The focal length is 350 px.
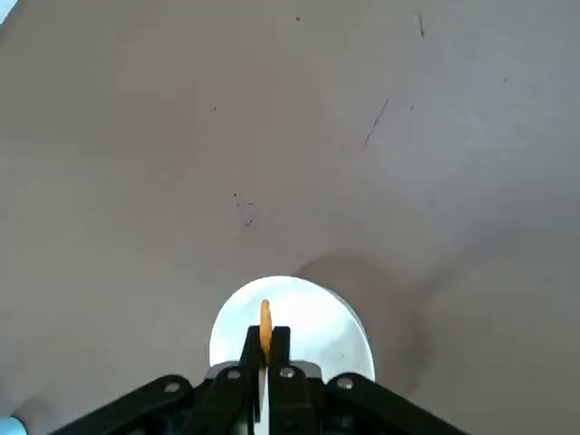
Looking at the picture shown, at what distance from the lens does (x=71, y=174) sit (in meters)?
0.39

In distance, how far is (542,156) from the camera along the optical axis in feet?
0.73

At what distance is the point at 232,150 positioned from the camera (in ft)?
1.02

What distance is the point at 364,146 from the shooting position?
0.27 metres

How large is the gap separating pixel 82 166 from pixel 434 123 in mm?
355

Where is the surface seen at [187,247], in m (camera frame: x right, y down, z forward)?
(-0.096, 0.027, 0.325)

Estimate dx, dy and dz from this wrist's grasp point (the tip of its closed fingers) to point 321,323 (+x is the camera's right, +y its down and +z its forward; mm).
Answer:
(30, 21, 97)

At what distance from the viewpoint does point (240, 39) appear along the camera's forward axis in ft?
1.02

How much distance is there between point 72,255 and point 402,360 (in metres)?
0.35

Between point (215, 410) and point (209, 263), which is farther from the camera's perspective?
point (209, 263)

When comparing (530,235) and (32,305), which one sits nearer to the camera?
(530,235)

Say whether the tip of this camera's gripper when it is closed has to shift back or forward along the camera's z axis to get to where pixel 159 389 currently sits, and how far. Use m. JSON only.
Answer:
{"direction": "back", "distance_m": 0.054}

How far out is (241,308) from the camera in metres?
0.26

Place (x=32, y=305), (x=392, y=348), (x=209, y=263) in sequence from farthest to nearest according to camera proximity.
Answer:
(x=32, y=305)
(x=209, y=263)
(x=392, y=348)

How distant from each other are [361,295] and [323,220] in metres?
0.06

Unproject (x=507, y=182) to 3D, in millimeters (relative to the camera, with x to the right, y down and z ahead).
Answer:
(143, -24, 231)

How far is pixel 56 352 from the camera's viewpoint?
1.261 feet

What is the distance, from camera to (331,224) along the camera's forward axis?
27.5cm

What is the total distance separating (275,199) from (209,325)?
0.419ft

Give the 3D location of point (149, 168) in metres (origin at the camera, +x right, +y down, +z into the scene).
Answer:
(-0.139, -0.050, 0.345)

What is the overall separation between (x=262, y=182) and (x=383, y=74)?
0.13 metres

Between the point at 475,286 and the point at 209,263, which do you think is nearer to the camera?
the point at 475,286

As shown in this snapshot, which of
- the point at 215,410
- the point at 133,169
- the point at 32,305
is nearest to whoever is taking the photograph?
the point at 215,410

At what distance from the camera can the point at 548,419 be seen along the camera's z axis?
21.8 centimetres

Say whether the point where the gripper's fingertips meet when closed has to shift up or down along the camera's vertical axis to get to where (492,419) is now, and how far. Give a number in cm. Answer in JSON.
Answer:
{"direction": "down", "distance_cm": 7.7}

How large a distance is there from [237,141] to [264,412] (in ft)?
0.76

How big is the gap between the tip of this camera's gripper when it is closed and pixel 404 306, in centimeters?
13.2
